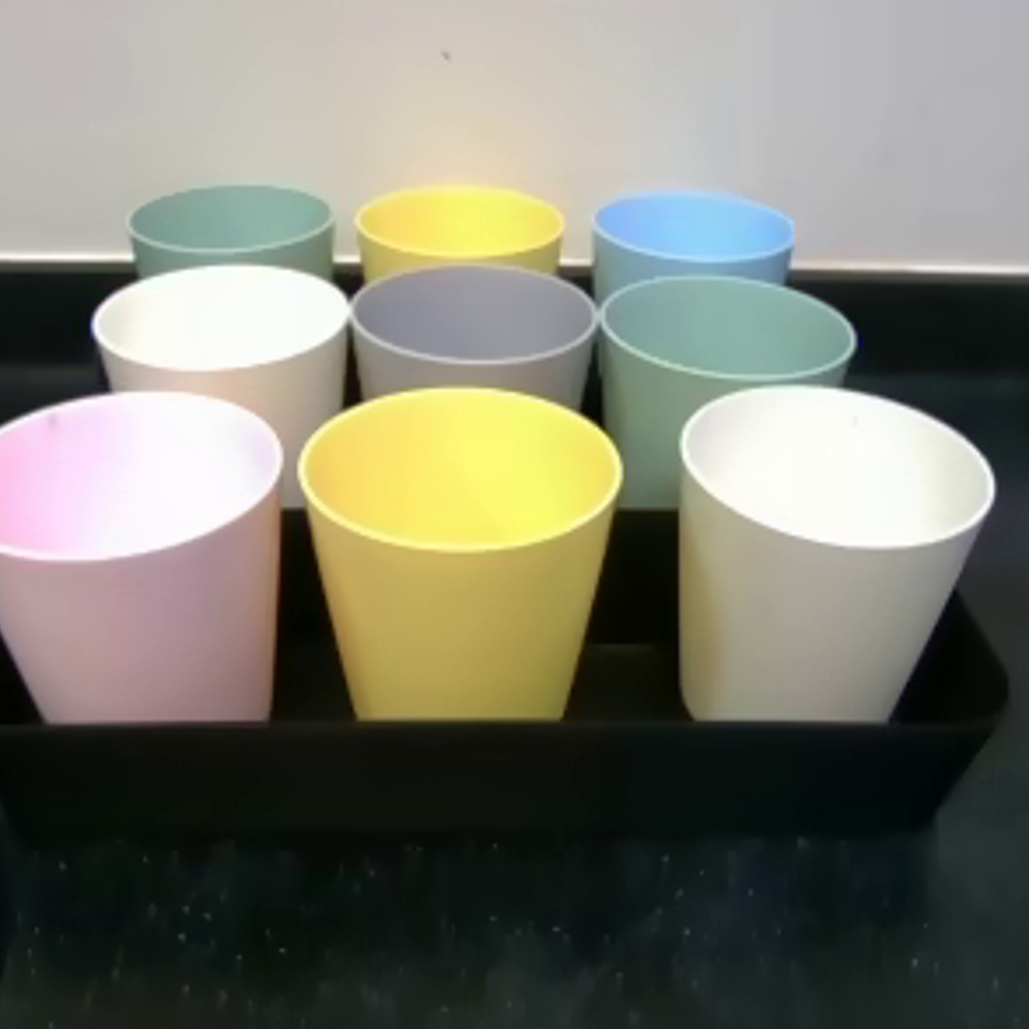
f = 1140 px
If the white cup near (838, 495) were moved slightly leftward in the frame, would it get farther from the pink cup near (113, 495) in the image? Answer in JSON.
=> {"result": "no"}
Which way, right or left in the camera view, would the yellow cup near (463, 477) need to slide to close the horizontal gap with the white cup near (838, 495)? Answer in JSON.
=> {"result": "right"}
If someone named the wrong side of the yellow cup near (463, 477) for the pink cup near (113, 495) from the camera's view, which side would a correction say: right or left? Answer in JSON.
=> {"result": "left"}
